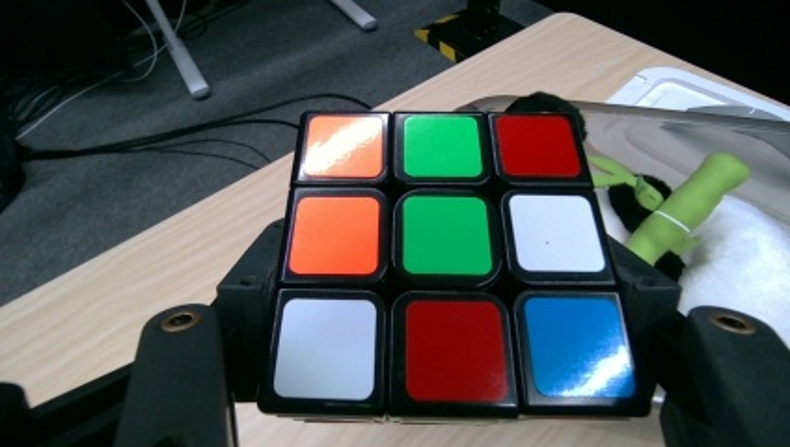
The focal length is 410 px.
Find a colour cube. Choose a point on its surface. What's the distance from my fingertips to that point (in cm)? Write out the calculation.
Where the fingertips would meet: pixel (429, 250), depth ≈ 11.4 cm
Colour cube: pixel (448, 311), depth ≈ 7.0 cm
Forward = object depth - fingertip depth = 7.0 - 11.4 = -4.4 cm
Right of the fingertips ≈ 0.0 cm
Down from the fingertips ≈ 0.8 cm
Distance = √(forward² + right² + down²) = √((-4.4)² + 0.0² + 0.8²) = 4.5 cm
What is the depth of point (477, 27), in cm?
164.1
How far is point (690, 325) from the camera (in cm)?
6.3
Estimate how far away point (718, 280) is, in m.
0.188
